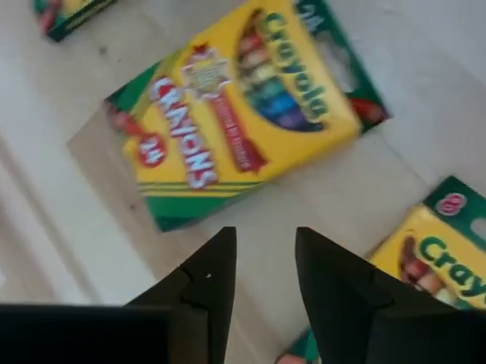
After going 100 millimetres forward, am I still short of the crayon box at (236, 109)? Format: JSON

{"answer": false}

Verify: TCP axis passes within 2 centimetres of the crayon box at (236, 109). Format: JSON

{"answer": false}

